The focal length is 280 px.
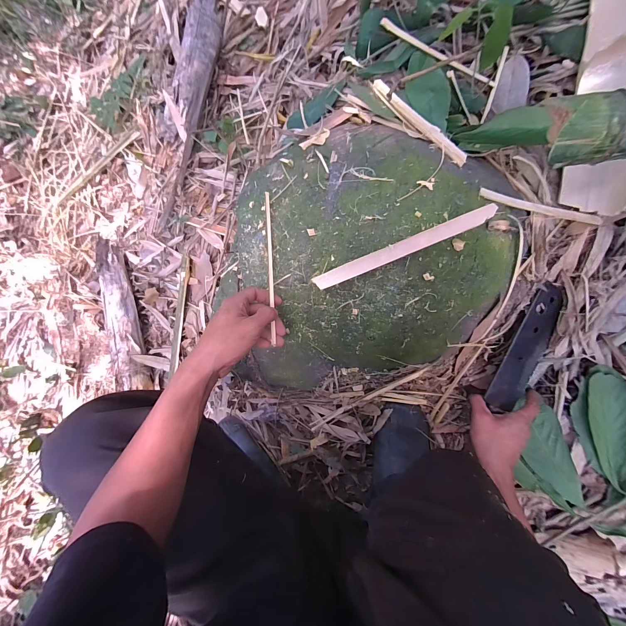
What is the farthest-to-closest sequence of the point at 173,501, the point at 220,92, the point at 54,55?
the point at 54,55
the point at 220,92
the point at 173,501

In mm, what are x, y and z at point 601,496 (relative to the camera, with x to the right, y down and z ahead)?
(445, 284, 432)

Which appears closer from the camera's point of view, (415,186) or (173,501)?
(173,501)

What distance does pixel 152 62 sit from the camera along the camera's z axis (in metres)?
0.862

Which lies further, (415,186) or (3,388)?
(3,388)

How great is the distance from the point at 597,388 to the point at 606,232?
0.236m

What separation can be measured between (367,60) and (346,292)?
0.407 meters

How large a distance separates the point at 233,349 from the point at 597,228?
559 millimetres

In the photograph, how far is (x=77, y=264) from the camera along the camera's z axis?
0.987 meters

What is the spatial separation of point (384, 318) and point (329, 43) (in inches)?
27.06

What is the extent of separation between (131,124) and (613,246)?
4.193ft

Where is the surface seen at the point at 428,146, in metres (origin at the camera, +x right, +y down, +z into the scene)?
(0.168, -0.242, 0.405)

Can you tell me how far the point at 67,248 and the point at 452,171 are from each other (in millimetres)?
1251

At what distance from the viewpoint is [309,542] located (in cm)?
40.3

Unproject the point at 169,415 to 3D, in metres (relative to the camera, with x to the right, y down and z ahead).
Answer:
(-0.153, 0.109, 0.300)

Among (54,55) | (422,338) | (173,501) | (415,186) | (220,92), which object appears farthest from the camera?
(54,55)

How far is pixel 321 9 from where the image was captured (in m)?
0.657

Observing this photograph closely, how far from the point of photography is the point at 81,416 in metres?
0.336

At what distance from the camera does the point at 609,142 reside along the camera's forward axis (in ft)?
0.677

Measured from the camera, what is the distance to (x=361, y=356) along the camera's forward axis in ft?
1.473

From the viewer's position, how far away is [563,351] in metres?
0.444

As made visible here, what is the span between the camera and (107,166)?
96.0 centimetres

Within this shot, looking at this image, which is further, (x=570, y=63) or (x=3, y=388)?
(x=3, y=388)
